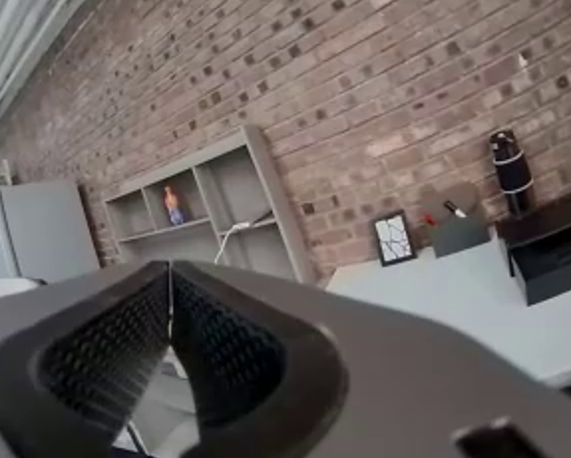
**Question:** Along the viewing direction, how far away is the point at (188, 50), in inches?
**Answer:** About 42.5 inches

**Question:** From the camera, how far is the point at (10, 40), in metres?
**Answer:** About 1.213 metres

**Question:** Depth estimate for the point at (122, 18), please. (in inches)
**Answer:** About 44.7 inches

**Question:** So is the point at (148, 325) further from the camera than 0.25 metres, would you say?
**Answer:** No

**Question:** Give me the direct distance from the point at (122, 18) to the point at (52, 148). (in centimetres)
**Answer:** About 119.6 centimetres

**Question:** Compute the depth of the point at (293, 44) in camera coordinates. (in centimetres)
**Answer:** About 94.1 centimetres

